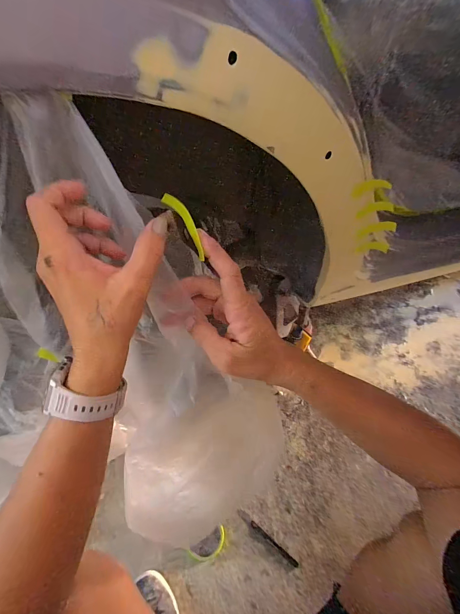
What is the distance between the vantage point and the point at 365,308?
3.514ft

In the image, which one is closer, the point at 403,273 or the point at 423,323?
the point at 403,273

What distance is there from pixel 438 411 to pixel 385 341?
263 millimetres

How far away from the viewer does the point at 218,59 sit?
236 mm

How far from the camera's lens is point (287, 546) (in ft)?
2.111

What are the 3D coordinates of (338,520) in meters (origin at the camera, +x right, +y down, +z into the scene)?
(0.261, 0.514, 0.671)

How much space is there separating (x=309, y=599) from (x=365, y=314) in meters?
0.835

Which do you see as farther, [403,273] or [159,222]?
[403,273]

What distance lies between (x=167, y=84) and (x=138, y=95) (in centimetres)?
2.5

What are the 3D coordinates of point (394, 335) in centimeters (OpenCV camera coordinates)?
(59.7, 10.5, 101.3)

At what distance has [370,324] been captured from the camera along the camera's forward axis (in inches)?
40.98

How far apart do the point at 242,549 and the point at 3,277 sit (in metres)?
0.743

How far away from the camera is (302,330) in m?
0.796

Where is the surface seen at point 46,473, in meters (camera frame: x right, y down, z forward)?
(-0.150, 0.135, 0.227)

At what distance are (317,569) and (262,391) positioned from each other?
0.576 m

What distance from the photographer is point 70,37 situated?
0.205 meters

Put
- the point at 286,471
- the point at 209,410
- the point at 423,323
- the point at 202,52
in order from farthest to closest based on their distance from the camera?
the point at 423,323, the point at 286,471, the point at 209,410, the point at 202,52

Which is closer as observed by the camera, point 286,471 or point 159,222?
point 159,222

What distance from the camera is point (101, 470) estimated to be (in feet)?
0.893

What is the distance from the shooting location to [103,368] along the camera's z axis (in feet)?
0.749

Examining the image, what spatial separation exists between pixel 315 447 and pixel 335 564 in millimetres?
240

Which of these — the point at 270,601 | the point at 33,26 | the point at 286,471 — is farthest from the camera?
the point at 286,471

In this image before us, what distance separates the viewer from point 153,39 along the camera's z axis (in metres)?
0.216
